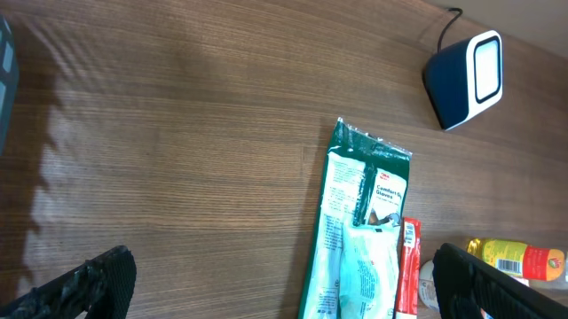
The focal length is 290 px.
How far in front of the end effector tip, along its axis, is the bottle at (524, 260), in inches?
8.2 inches
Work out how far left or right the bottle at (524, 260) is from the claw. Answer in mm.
313 millimetres to the right
